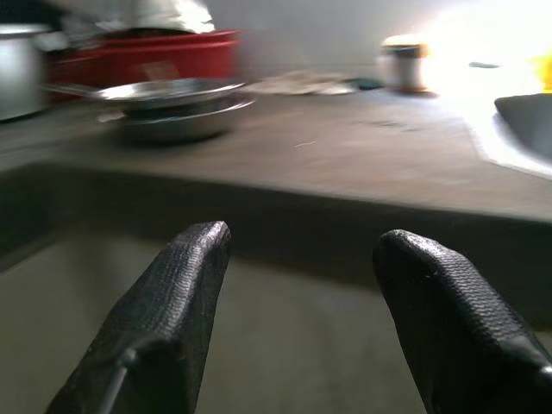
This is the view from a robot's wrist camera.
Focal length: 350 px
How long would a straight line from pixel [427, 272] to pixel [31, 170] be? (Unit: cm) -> 39.5
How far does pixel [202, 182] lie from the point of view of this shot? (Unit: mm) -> 274
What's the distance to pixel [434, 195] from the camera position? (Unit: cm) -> 24.2
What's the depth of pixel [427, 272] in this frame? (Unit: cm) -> 7.4
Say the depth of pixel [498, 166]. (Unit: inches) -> 11.1
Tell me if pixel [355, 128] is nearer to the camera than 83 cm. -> yep
